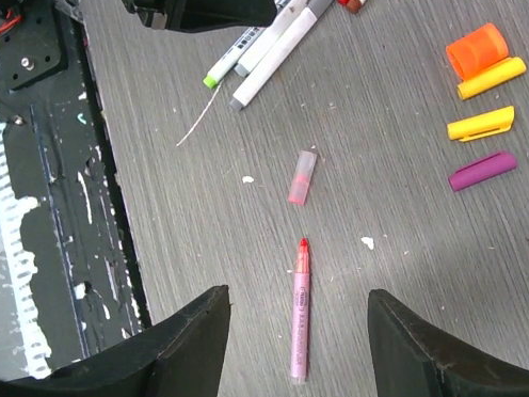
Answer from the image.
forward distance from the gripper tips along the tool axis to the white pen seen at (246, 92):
217mm.
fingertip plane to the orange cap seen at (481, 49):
192mm.
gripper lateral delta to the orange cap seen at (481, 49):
119mm right.
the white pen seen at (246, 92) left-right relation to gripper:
Left.
